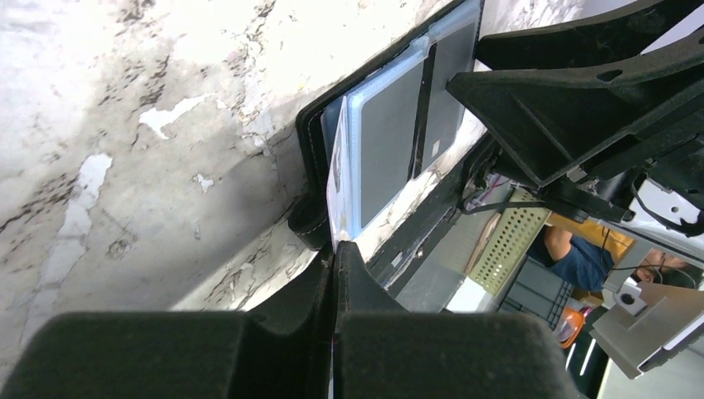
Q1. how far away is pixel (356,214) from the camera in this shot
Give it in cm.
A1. 19.5 centimeters

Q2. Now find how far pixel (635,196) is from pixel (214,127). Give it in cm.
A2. 40.6 centimeters

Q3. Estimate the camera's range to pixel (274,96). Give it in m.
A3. 0.121 meters

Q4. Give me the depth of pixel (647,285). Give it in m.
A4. 0.763 meters

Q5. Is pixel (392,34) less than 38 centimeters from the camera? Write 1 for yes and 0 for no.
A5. 1

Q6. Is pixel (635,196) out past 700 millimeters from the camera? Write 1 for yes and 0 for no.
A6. 0

